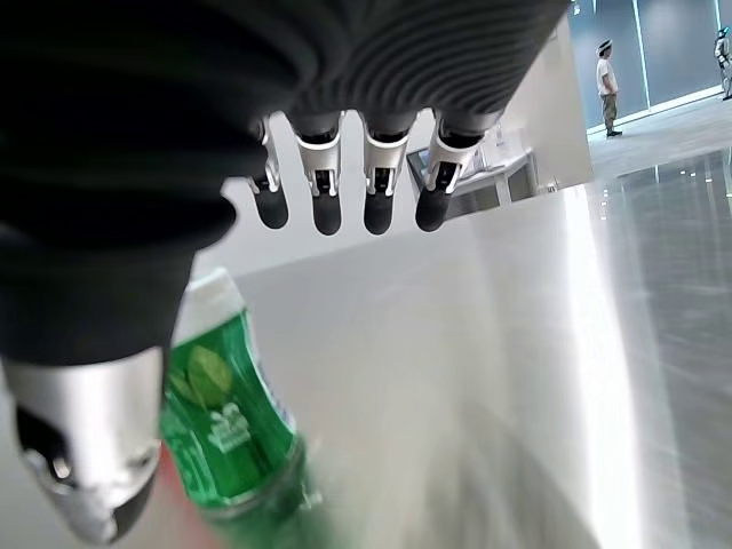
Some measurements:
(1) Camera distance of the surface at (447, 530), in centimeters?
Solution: 11.4 cm.
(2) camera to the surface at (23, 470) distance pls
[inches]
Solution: 8.8 in.
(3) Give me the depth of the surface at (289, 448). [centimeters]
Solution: 15.3 cm.
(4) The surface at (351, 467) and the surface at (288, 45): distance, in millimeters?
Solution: 148 mm.
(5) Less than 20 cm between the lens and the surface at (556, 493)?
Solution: Yes.
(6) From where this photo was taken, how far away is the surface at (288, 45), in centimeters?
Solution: 5.0 cm.
